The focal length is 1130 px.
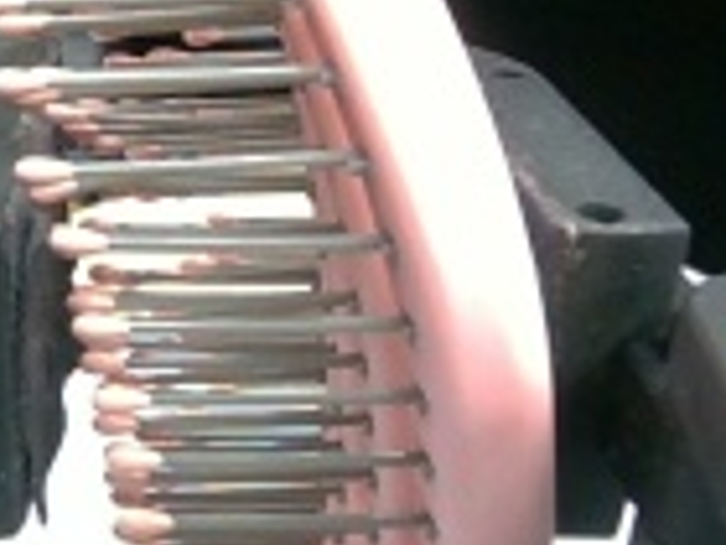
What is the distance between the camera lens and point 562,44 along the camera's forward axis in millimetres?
1284

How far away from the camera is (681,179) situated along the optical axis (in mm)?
1242

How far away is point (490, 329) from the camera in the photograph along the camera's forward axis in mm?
78

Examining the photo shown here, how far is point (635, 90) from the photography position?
1.25 metres

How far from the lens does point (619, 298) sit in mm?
89

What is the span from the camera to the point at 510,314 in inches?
3.09

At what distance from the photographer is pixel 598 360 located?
9.1 cm

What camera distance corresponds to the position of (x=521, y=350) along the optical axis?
0.08m
